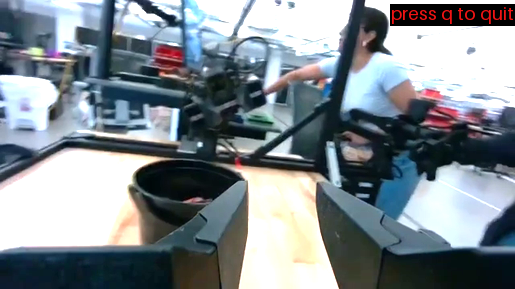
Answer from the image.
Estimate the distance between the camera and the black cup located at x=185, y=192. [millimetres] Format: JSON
{"result_mm": 408}
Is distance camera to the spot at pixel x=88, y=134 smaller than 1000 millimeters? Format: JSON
{"result": true}
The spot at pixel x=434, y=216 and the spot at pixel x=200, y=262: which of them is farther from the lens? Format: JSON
{"result": "spot at pixel x=434, y=216"}
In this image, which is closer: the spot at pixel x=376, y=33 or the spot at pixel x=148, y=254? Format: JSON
{"result": "spot at pixel x=148, y=254"}
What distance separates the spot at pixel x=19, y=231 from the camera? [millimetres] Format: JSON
{"result_mm": 350}
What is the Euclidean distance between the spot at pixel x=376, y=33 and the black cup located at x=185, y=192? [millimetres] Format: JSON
{"result_mm": 1011}
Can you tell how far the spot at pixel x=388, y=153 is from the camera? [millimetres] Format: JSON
{"result_mm": 896}
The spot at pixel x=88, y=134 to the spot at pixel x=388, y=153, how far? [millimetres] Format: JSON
{"result_mm": 956}
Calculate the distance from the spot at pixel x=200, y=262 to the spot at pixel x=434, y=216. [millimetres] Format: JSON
{"result_mm": 3421}
